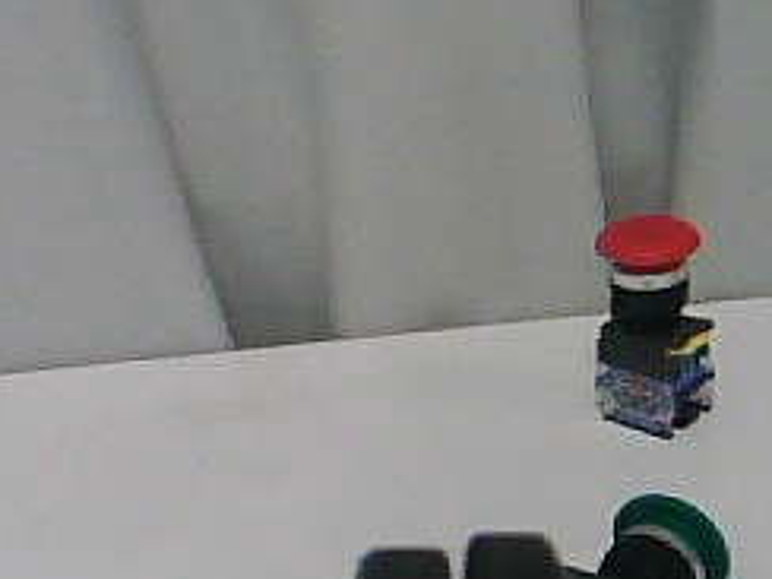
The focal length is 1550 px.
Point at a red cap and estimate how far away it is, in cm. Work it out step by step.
Location: (643, 245)
Opposite edges: (596, 245), (700, 245)
Size in the image = 700 - 596 = 104 px
Real size ~ 3.8 cm
Depth = focal length * real size / size in the image = 1550 * 3.8 / 104 = 56.6 cm
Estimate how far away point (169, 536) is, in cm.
55.4
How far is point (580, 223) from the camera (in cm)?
67.0
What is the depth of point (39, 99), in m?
0.630
